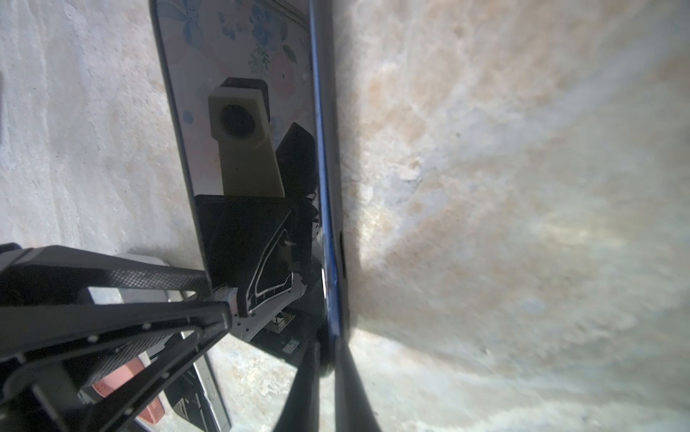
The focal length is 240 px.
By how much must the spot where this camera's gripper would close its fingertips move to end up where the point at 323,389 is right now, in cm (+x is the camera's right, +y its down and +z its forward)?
(-0.1, 3.3, 3.1)

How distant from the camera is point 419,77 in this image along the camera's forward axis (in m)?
0.07

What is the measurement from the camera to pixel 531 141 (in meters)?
0.06

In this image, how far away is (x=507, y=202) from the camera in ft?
0.22

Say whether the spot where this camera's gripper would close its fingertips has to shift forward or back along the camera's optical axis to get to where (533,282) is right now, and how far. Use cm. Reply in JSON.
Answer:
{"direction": "back", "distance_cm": 2.3}

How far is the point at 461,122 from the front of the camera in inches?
2.66

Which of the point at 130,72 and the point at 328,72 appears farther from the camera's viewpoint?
the point at 130,72

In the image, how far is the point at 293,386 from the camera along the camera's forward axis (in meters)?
0.07

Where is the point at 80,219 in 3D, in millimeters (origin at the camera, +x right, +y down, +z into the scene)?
(-204, 2, 200)

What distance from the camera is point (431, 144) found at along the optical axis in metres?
0.07

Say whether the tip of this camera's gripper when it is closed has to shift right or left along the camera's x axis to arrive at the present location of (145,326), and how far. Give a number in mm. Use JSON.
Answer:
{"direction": "left", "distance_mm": 69}

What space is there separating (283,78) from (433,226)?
6.9cm

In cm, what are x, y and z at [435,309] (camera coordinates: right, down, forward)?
(3.9, 3.1, 8.7)

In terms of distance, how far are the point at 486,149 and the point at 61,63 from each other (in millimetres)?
228

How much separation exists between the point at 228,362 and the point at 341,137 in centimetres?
15.8

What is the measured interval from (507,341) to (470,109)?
2.76 inches

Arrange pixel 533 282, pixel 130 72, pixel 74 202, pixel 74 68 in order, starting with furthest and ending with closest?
pixel 74 202
pixel 74 68
pixel 130 72
pixel 533 282

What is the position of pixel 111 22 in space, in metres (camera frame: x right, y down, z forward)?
(-0.104, -0.088, 0.116)

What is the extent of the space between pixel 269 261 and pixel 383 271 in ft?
0.16

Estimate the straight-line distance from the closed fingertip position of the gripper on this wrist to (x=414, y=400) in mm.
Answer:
46

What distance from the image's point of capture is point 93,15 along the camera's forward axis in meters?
0.12

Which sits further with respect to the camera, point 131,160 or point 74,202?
point 74,202

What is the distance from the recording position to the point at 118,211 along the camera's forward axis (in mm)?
167

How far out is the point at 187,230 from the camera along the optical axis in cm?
13.9

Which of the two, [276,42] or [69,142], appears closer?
[276,42]

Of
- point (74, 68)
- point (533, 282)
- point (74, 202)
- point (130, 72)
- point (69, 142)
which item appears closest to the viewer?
point (533, 282)
